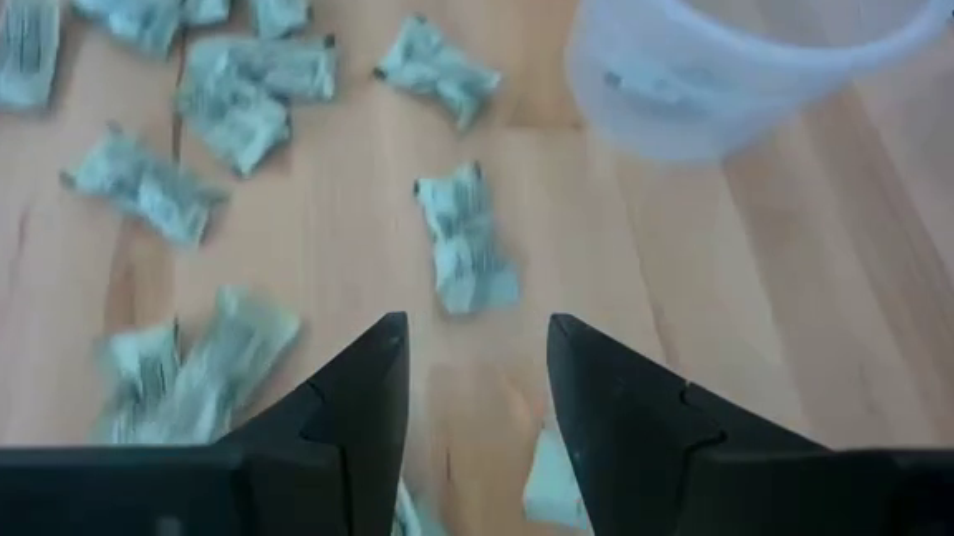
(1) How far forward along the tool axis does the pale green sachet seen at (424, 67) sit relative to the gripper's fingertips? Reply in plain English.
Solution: Projected onto the approach axis, the distance from the fingertips to the pale green sachet seen at (424, 67) comes to 13.8 cm.
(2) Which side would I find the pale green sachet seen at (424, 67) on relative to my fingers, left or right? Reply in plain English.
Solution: With the gripper as reference, the pale green sachet seen at (424, 67) sits to the left.
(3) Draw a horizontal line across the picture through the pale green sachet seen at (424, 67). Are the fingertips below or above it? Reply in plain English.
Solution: In the picture, the fingertips are below the pale green sachet seen at (424, 67).
